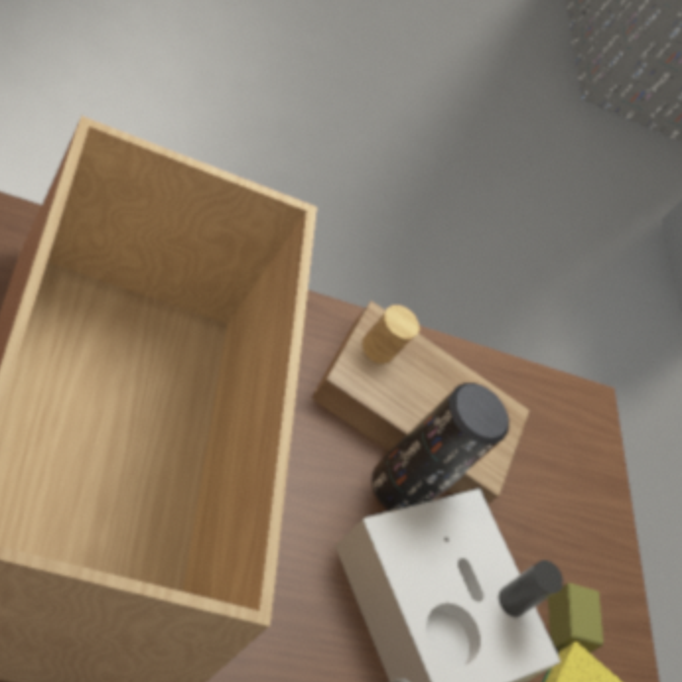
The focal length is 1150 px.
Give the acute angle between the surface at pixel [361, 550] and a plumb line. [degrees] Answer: About 0°
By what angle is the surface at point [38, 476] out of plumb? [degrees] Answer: About 90°
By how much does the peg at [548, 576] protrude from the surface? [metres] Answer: About 0.050 metres
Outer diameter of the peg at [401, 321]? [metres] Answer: About 0.032 metres
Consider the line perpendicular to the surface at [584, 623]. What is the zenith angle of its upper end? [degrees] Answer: About 0°
